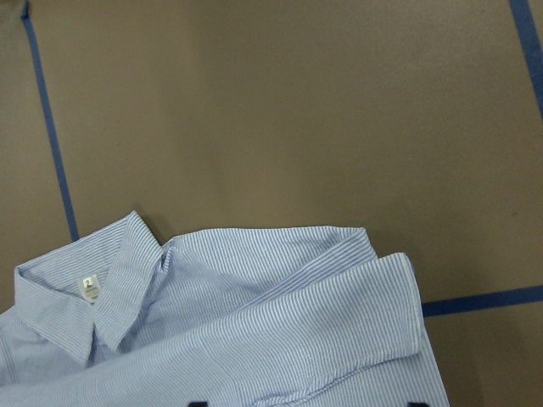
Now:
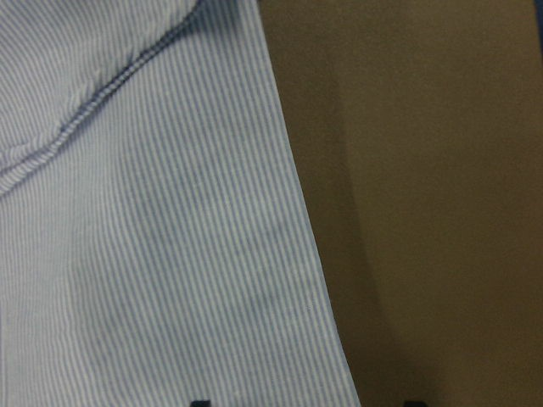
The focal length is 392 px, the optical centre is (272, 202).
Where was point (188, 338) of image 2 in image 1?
out of view
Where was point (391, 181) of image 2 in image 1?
out of view
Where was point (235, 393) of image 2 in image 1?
out of view
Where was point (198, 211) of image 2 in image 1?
out of view
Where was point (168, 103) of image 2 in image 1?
[374, 385]
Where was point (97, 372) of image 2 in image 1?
out of view
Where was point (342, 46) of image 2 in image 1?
[478, 349]
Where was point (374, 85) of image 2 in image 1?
[501, 374]
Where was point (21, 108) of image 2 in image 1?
[276, 372]
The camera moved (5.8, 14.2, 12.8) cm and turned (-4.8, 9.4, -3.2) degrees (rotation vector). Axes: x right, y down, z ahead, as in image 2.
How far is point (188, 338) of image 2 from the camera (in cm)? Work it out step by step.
Same point in image 1: out of view, so can't triangulate
Depth ≈ 16.0 cm
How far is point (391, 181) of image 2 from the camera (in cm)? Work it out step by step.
Same point in image 1: out of view, so can't triangulate
Depth ≈ 15.6 cm
